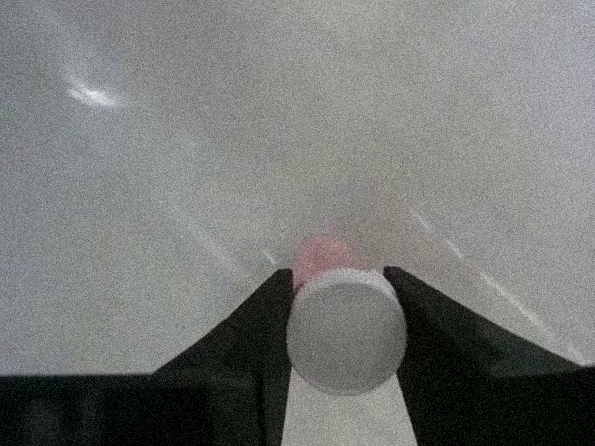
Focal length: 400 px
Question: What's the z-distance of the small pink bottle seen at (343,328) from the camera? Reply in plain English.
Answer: It's roughly 0.080 m from the lens.

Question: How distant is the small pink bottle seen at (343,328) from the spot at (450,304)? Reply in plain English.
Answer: Around 0.023 m.

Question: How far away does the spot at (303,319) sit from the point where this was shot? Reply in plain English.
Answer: It's roughly 0.080 m from the lens.

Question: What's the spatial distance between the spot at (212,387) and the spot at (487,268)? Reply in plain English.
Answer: Around 0.159 m, point to point.

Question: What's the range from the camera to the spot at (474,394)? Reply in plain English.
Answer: Close to 0.060 m.

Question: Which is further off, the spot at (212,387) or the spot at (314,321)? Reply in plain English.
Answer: The spot at (314,321) lies farther out.

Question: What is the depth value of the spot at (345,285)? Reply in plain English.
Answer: Looks like 0.080 m.

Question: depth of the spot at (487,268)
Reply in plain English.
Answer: It's roughly 0.172 m from the lens.

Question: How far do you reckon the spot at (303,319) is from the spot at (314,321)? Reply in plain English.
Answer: Just about 0.002 m.

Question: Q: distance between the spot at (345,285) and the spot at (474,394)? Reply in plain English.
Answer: roughly 0.030 m

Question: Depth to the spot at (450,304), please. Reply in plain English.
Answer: Estimated at 0.082 m.

